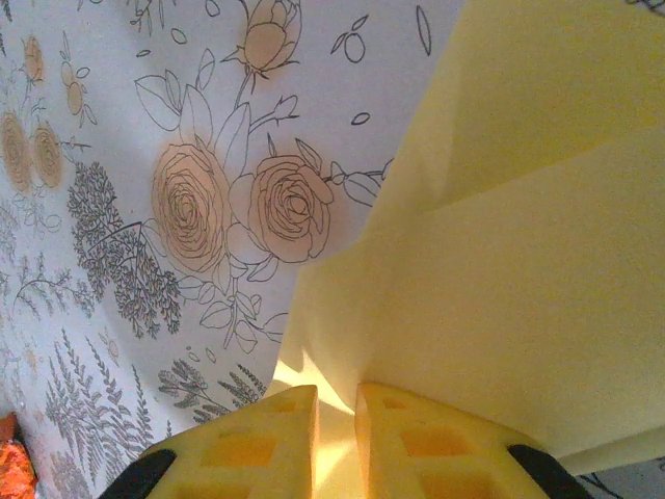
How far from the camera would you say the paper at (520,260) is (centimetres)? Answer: ~6.6 centimetres
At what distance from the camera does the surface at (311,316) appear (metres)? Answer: ~0.097 metres
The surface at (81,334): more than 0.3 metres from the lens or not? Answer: nope
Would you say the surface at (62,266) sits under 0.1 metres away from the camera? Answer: nope
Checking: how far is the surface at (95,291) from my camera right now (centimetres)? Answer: ~17.5 centimetres
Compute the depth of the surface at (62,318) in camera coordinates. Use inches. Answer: ~8.1 inches
